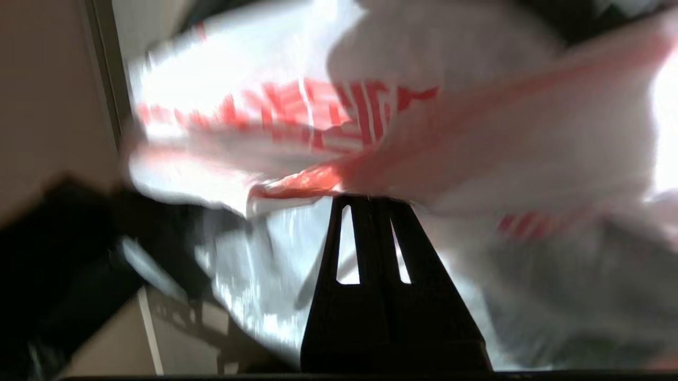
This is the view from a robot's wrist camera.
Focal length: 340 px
Report the depth value at pixel (x=59, y=24).
1. 45.1 cm
2. 31.2 cm
3. 14.8 cm
4. 21.5 cm
=> 1
Estimate depth: pixel (x=23, y=52).
1. 42.5 cm
2. 19.5 cm
3. 4.1 cm
4. 8.9 cm
=> 1
Is pixel (x=22, y=61) nearer the camera than pixel (x=113, y=17), or is it the reverse?
1. pixel (x=22, y=61)
2. pixel (x=113, y=17)
=> 1
How far from the camera would you say pixel (x=153, y=23) is?
1. 48.5 cm
2. 24.7 cm
=> 1
